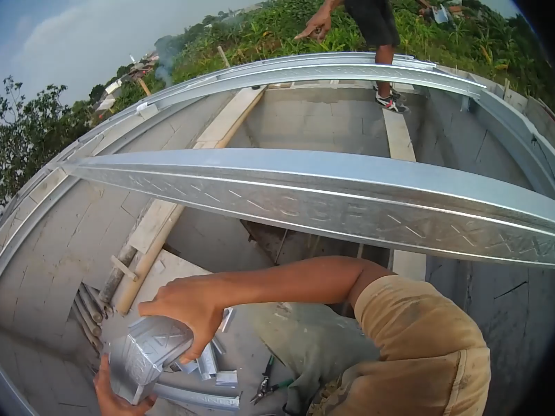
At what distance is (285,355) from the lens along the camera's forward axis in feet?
1.26

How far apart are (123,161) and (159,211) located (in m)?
0.96

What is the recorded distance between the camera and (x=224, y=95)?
1823mm

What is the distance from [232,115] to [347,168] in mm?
1592

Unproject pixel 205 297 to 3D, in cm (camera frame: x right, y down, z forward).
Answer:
(-9.0, 11.6, 24.6)

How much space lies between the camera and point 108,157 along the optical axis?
32.0 centimetres

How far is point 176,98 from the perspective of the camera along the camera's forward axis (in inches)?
48.51

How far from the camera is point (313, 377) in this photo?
0.33m

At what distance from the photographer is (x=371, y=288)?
25.3cm

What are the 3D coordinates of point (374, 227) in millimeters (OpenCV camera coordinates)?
(80, 16, 162)

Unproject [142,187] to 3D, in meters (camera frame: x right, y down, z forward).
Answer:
(-0.221, -0.032, 0.300)

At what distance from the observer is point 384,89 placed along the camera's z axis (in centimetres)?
112.5

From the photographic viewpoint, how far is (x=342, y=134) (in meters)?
1.95

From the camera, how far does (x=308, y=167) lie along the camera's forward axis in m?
0.15
